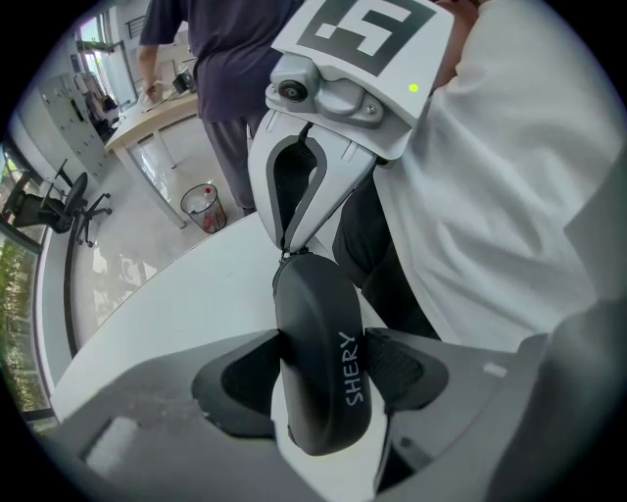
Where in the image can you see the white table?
(168,314)

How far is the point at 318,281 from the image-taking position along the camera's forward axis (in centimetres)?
10.8

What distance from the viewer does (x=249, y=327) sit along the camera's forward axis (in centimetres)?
12.1

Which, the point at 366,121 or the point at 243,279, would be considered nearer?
the point at 366,121

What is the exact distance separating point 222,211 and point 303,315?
3.522 feet

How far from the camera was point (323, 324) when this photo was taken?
95mm

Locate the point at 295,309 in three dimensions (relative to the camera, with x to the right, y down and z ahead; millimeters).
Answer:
(-17, 39, 104)

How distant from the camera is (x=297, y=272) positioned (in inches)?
4.41

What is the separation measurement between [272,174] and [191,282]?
0.422ft

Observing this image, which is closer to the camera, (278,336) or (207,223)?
(278,336)

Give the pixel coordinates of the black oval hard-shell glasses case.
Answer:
(311, 303)

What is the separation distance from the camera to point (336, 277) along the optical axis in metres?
0.113

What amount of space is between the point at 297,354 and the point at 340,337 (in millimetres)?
34

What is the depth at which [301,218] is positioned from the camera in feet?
0.354

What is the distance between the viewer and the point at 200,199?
0.767 meters

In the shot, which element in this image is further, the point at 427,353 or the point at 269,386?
the point at 269,386

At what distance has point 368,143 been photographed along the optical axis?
0.074 meters

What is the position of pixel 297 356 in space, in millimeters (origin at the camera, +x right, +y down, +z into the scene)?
(-15, 73, 95)
